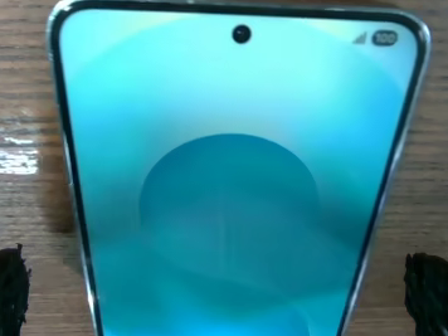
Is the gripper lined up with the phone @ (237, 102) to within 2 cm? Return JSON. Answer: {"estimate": false}
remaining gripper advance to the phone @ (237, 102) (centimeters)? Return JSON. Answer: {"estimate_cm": 0.7}
